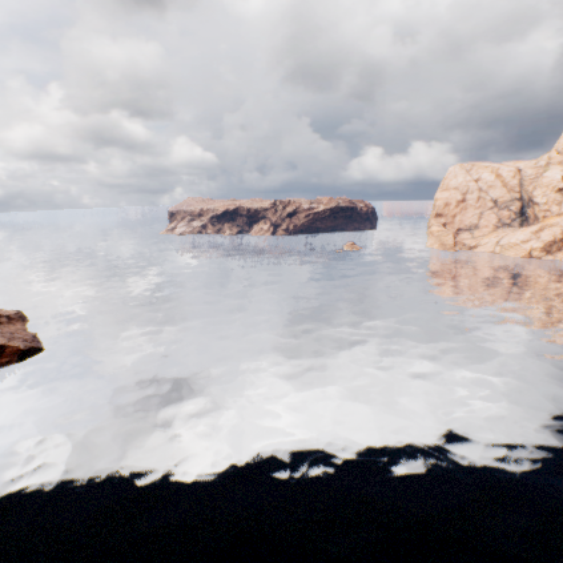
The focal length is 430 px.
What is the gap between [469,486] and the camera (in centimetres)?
3468

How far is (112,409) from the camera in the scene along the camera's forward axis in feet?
146

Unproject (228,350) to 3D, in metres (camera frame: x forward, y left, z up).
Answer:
(60.61, 7.84, -9.83)

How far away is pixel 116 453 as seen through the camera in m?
37.4

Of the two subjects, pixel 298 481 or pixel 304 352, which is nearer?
pixel 298 481

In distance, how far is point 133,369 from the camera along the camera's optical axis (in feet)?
178

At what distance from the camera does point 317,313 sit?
254 ft

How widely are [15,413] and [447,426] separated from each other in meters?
44.4

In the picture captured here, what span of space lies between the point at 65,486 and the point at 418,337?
50824 millimetres

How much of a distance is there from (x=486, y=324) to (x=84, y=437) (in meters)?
61.8

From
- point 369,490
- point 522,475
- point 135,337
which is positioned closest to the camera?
point 369,490

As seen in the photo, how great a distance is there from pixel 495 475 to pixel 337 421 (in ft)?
45.4

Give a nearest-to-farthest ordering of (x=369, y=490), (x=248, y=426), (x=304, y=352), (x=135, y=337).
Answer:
(x=369, y=490) < (x=248, y=426) < (x=304, y=352) < (x=135, y=337)

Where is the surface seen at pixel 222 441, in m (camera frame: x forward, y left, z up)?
(39.58, 5.62, -14.86)

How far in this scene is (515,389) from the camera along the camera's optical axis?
50495mm

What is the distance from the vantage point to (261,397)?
1880 inches

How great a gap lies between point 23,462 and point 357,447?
2962 cm

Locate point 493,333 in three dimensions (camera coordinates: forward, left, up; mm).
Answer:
(68025, -31881, -7811)

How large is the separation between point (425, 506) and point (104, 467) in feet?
84.7

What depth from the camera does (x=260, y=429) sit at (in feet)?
137

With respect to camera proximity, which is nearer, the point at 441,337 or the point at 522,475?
the point at 522,475

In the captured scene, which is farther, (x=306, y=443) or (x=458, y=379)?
(x=458, y=379)

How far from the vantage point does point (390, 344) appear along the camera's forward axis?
208 feet
